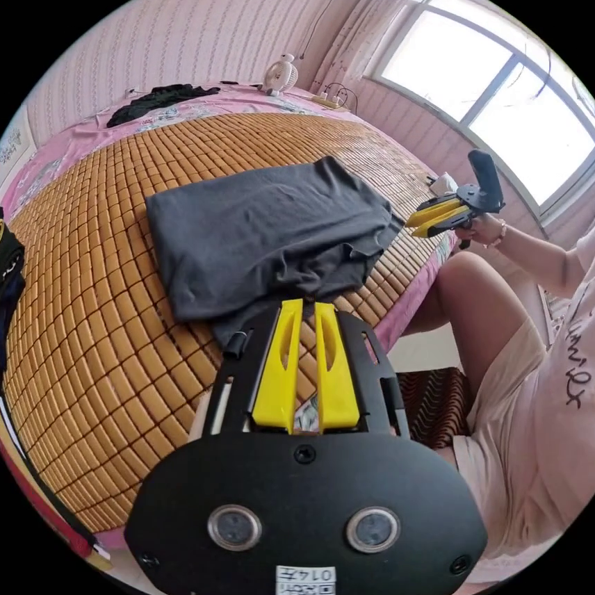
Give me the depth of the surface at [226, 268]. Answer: 28.0 cm.
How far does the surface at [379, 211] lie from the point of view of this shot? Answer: 47.2 cm.
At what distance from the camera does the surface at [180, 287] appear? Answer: 22.8 cm.
